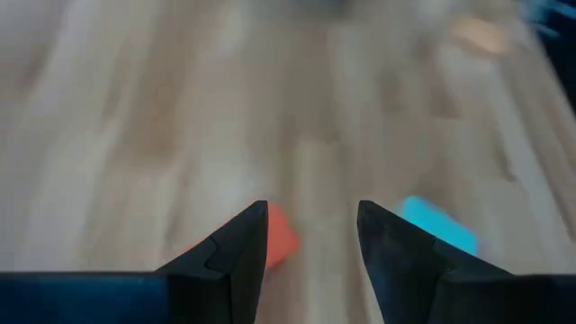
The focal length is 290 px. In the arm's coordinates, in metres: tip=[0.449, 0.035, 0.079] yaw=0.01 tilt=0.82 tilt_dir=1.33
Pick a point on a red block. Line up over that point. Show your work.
Red block: pixel (281, 238)
Going straight down, the gripper lands at: (270, 251)
Offset right in the image ~ 0.007 m
Offset up in the image ~ 0.008 m
Image right, in the arm's axes = (cos(yaw), sin(yaw)) = (cos(0.01), sin(0.01)) = (1.000, 0.010)
Image up, in the arm's axes = (-sin(yaw), cos(yaw)) = (-0.010, 1.000)
Move = offset right * image right + offset up * image up = 0.007 * (1.000, 0.010) + 0.008 * (-0.010, 1.000) = (0.007, 0.008) m
Goal = tip + move = (0.449, 0.035) + (0.007, 0.008) = (0.456, 0.043) m
Distance to move = sqrt(0.007**2 + 0.008**2) = 0.011 m
Lined up to begin with (within 0.02 m)? 0.011 < 0.02, so yes
